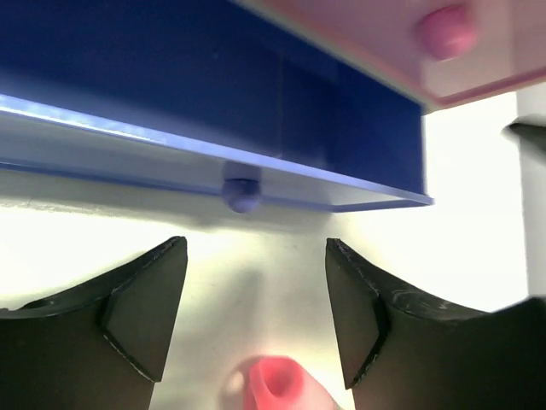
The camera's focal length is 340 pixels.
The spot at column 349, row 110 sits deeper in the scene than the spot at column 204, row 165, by 13 cm.
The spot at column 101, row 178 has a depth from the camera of 15 cm.
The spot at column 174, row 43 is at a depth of 18 cm.
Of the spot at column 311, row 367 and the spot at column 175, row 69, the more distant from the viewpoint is the spot at column 311, row 367.
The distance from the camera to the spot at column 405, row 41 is 14 cm.
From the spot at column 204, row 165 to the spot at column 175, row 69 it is 9 cm.
